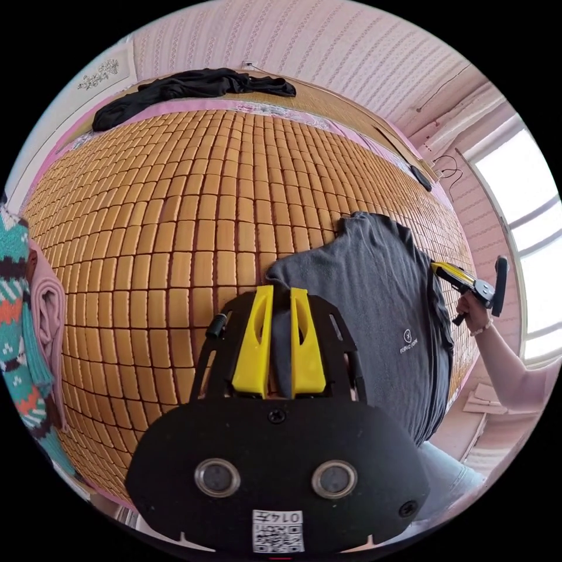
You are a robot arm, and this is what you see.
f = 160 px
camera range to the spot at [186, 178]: 20 cm
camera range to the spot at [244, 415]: 5 cm
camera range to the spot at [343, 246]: 26 cm
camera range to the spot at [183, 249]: 18 cm
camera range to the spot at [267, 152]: 27 cm
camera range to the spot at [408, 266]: 33 cm
